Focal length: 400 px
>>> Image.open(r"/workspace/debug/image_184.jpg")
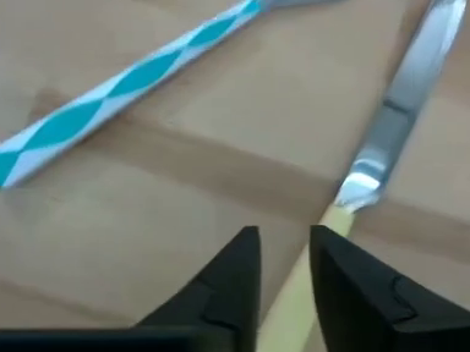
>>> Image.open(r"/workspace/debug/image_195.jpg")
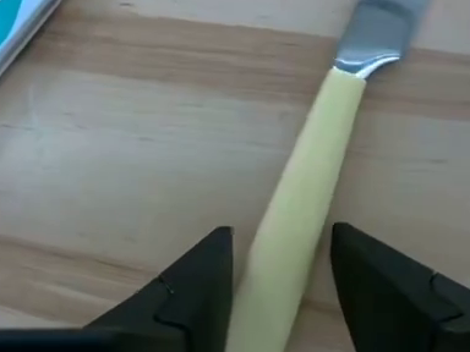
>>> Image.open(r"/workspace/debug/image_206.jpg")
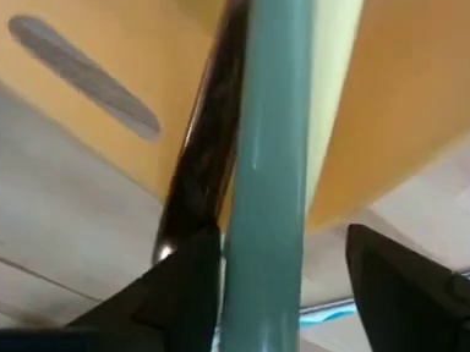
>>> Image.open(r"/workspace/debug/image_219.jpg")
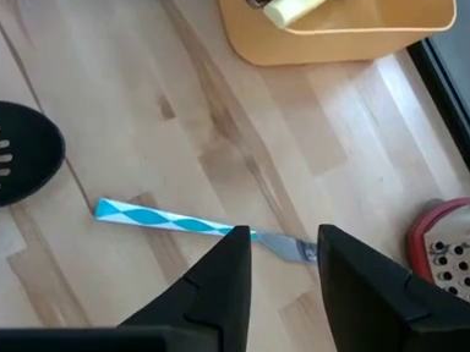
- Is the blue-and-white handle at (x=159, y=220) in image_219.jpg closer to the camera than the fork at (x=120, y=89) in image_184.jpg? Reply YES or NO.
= NO
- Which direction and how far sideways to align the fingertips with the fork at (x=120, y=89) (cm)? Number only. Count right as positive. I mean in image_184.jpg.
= -6.0
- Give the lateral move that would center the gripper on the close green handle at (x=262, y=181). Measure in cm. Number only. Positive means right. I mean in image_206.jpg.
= -0.9
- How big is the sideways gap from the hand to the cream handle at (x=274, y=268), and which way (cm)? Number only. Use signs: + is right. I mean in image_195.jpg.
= -0.6
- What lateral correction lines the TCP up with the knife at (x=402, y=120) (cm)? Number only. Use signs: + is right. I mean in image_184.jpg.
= 4.6
